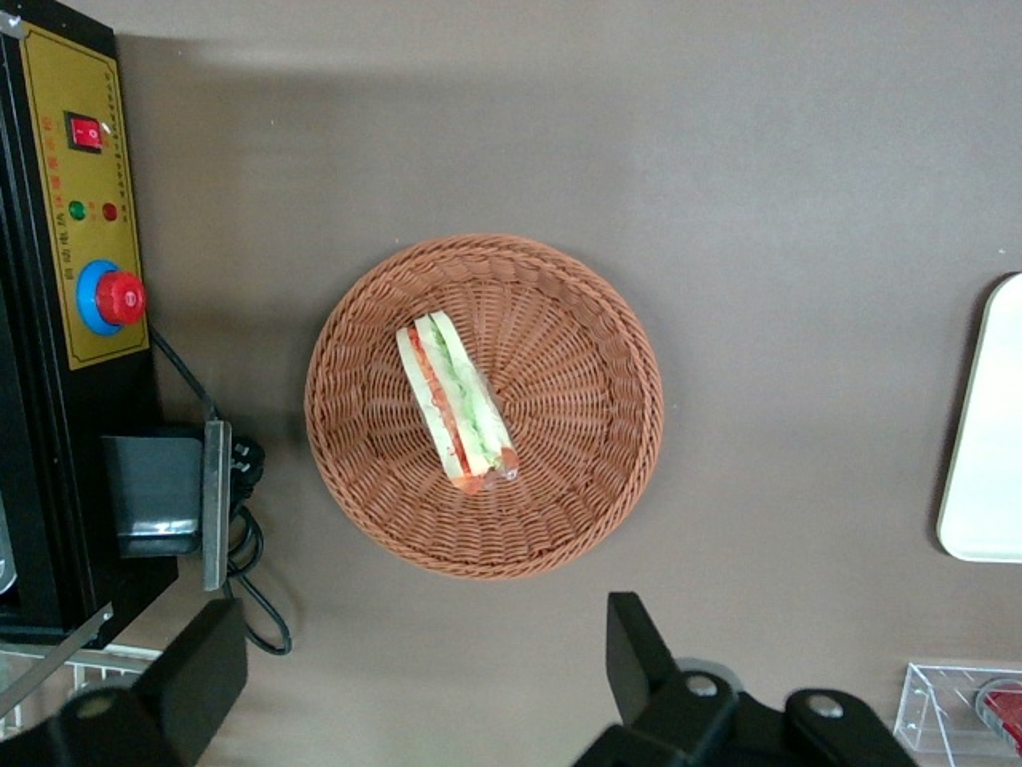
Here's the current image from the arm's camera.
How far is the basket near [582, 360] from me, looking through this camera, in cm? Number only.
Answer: 53
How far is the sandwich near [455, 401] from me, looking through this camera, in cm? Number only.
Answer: 46
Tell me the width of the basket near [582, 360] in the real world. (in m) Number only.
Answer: 0.29
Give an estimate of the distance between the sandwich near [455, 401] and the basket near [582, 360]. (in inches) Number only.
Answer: 5
